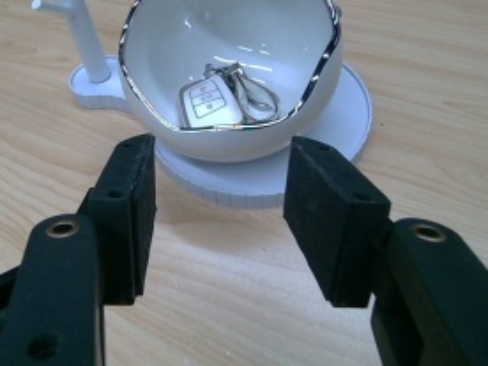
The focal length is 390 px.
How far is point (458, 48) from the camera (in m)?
0.321
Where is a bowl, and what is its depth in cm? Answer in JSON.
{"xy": [230, 45], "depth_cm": 28.7}
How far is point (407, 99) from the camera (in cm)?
29.4
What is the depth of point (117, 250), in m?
0.078
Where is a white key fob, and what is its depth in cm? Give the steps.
Pixel: (211, 105)
Edge pixels: (181, 104), (234, 98)
Apparent size = √((234 - 181)² + (104 - 98)²) = 53 px
Actual size ≈ 3.7 cm
Depth = focal length × actual size / apparent size = 390 × 3.7 / 53 = 27.2 cm
